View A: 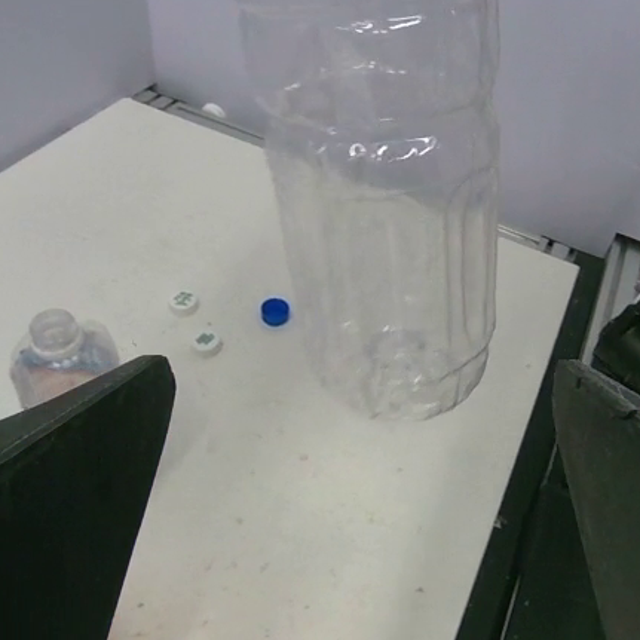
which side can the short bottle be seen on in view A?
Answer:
left
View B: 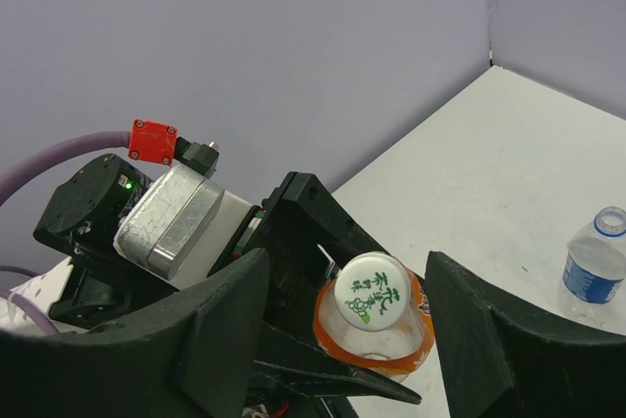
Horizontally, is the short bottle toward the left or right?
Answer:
right
